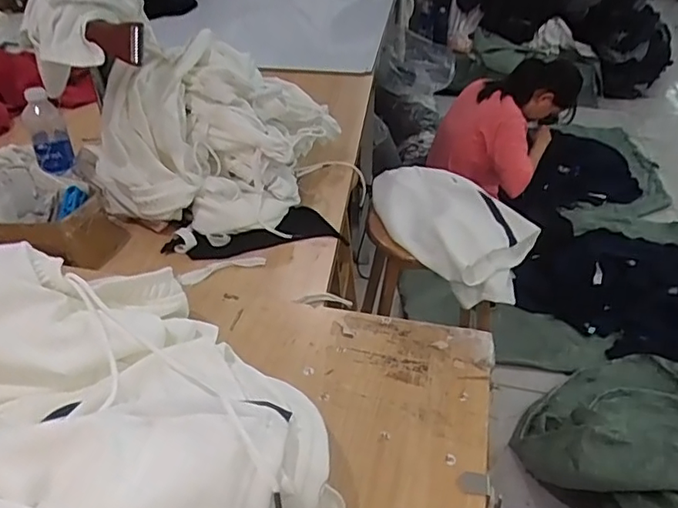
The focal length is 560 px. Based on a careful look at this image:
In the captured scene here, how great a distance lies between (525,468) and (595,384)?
1.273 feet

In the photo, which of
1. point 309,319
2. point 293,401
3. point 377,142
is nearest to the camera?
point 293,401

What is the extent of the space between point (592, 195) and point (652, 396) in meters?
1.021

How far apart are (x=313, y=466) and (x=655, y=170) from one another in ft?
8.285

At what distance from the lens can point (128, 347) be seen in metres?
0.550

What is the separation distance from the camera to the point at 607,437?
1162 millimetres

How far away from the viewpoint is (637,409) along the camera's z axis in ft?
4.859

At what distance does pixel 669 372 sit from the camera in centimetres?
154.4

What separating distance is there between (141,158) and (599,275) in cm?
143.6

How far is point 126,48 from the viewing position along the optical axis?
73.6 cm

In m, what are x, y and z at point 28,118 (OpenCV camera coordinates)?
(-0.498, -0.217, 0.903)

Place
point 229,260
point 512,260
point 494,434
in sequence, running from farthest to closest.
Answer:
1. point 494,434
2. point 512,260
3. point 229,260

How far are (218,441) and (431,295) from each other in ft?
4.840

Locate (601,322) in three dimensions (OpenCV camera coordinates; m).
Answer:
(0.798, 0.207, 1.710)

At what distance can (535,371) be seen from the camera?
63.73 inches

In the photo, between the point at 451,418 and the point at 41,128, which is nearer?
the point at 451,418

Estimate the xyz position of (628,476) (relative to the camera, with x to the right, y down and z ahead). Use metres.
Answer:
(0.542, 0.417, 1.053)

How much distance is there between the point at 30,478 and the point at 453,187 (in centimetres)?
95.0

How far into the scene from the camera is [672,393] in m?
1.516

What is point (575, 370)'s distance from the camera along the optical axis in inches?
63.73

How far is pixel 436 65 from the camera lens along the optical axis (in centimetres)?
219.5

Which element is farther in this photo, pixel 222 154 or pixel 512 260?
pixel 512 260

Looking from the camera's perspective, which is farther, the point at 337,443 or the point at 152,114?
the point at 152,114
